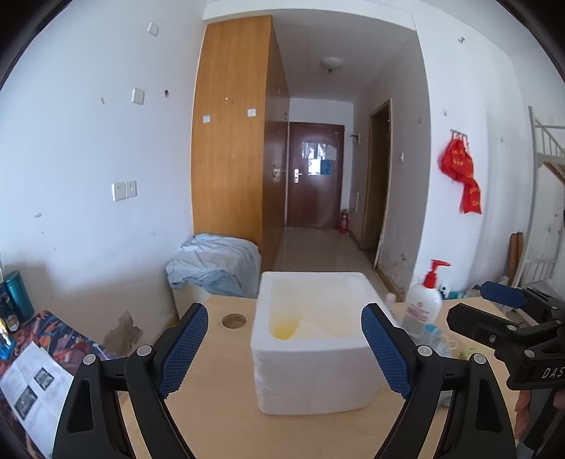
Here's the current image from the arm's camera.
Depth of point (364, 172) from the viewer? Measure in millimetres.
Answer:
2983
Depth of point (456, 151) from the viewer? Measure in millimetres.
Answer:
1138
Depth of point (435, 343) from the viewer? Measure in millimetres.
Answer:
290
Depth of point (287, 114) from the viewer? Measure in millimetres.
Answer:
3199
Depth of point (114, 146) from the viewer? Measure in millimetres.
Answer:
723
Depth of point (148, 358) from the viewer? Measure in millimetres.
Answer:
64
